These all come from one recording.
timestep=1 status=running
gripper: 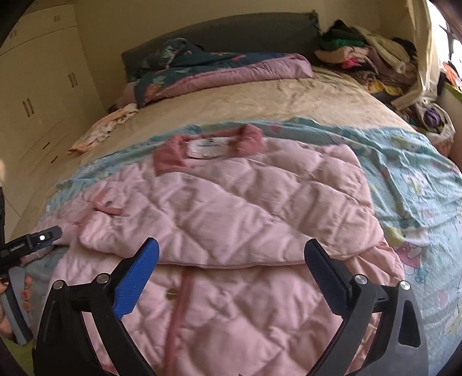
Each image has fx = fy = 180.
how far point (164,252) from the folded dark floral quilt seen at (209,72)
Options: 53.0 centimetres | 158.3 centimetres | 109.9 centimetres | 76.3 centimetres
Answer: 109.9 centimetres
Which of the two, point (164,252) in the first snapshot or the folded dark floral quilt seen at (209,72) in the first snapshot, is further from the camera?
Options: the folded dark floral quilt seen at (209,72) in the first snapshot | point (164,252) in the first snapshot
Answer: the folded dark floral quilt seen at (209,72) in the first snapshot
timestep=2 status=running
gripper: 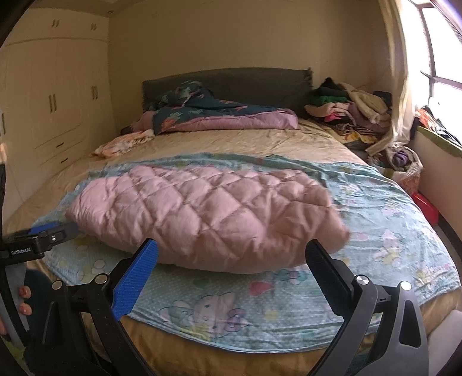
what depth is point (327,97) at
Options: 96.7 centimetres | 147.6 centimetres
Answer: 147.6 centimetres
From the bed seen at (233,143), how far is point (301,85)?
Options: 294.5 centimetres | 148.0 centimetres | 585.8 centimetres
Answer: 148.0 centimetres
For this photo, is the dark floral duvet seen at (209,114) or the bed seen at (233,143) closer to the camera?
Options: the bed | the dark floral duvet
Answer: the bed
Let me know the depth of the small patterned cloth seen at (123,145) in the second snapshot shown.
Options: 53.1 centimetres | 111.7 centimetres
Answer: 111.7 centimetres
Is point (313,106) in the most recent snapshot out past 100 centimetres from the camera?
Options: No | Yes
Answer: Yes
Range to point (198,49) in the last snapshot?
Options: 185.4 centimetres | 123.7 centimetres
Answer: 185.4 centimetres
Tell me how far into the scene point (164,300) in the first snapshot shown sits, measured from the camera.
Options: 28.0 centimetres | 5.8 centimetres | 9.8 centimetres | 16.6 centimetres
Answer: 16.6 centimetres
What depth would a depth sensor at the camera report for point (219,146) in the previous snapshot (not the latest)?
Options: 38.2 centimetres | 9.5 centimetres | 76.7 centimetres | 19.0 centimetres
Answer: 38.2 centimetres
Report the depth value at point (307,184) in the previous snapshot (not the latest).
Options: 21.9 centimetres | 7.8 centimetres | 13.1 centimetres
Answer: 21.9 centimetres
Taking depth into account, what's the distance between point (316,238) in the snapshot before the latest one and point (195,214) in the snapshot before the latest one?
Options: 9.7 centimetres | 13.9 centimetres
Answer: 13.9 centimetres
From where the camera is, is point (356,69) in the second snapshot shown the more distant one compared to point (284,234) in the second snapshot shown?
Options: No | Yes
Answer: Yes
